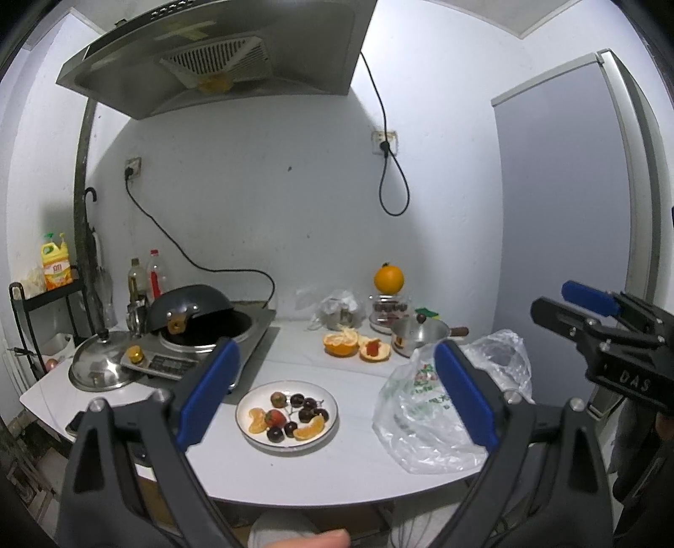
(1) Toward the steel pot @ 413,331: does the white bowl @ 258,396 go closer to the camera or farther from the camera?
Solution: farther
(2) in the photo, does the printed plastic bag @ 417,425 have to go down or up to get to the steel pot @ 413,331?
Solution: up
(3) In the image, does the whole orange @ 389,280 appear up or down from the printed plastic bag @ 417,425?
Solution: up
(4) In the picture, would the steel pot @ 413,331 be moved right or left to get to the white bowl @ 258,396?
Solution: left
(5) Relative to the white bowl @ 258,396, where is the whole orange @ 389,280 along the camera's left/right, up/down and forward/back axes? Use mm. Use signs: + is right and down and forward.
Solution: [+316, -222, +309]
